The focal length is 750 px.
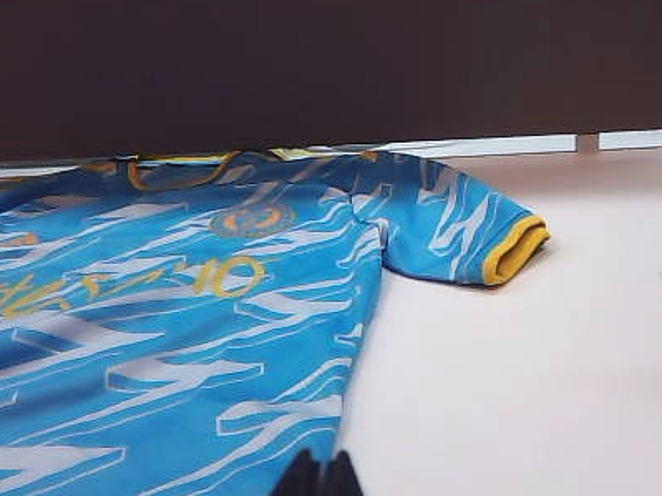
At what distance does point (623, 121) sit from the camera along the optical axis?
0.708 m

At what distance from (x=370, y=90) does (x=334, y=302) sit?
0.285 meters

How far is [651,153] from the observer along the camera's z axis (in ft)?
2.340

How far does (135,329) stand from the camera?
51.9cm

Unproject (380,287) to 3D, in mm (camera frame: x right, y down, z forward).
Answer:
(35, 28, 532)

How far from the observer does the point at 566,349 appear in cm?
43.8

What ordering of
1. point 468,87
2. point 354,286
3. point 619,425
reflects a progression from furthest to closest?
point 468,87, point 354,286, point 619,425

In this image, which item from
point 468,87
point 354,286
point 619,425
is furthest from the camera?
point 468,87

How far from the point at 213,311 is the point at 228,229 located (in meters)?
0.140

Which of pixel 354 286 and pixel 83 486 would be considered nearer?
pixel 83 486

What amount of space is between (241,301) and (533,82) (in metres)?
0.360

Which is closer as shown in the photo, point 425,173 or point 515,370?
point 515,370

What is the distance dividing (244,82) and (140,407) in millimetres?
395

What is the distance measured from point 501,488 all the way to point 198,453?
0.497ft

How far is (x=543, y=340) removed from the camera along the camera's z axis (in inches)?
17.63

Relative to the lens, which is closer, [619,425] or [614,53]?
[619,425]

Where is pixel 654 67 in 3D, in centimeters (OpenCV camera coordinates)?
(30.5, -17.0, 67.9)

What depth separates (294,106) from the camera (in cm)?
74.8

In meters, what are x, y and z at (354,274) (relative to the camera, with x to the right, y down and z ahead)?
(0.017, 0.019, 0.551)

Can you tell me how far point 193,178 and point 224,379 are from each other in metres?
0.373

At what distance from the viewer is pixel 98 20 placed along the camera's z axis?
0.736 m

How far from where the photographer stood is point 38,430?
1.411 feet

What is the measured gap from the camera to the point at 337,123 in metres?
0.750
